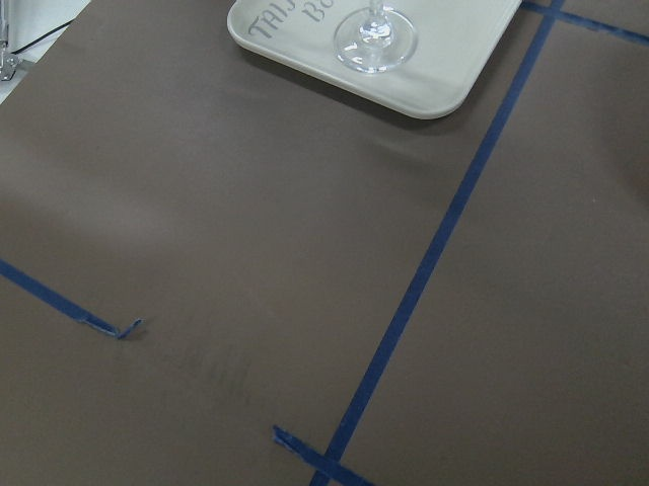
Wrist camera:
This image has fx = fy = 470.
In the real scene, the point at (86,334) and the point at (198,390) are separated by 3.7 inches, point to point.
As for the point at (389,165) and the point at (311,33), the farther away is the point at (311,33).
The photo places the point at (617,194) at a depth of 13.1 inches.
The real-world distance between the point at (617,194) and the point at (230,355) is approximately 11.5 inches.
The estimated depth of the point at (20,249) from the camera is 14.5 inches.
